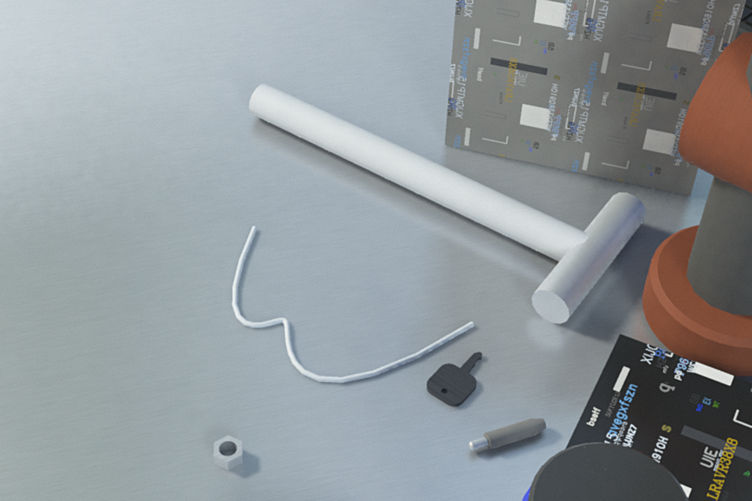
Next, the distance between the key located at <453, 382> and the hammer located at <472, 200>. 14.3 centimetres
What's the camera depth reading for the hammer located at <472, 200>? 81.9 centimetres
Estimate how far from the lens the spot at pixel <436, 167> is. 83.6 centimetres
